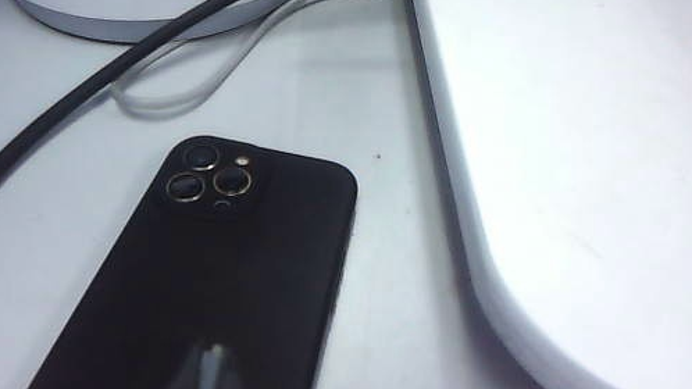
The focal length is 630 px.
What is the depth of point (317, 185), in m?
0.242
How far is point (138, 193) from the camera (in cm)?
26.0
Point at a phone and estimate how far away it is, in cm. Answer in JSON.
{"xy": [193, 338], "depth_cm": 19.3}
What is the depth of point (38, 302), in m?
0.222
